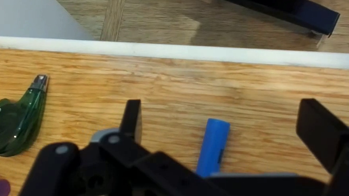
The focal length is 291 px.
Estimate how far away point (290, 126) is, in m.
0.234
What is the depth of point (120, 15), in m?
1.181
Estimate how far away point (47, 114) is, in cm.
28.1
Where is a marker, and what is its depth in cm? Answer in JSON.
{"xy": [213, 148], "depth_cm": 22.3}
